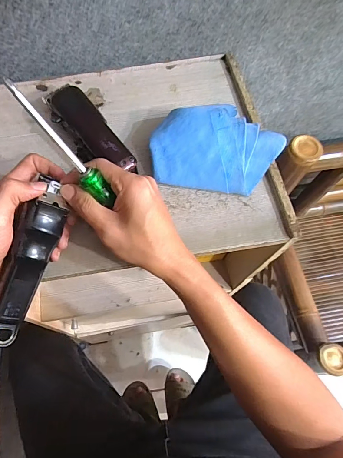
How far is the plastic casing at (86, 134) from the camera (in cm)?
40.4
